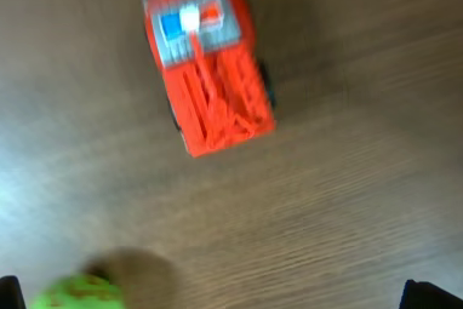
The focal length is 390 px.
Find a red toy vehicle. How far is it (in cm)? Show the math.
Location: (199, 27)
Opposite edges: (162, 77), (252, 49)
Span in pixels = sqrt((252 - 162)^2 + (77 - 49)^2) = 94 px
True span: about 4.7 cm
Depth = focal length * true span / span in pixels = 390 * 4.7 / 94 = 19.5 cm
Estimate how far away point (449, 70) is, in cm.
25.4
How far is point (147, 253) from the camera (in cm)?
28.0
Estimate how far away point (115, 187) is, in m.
0.276
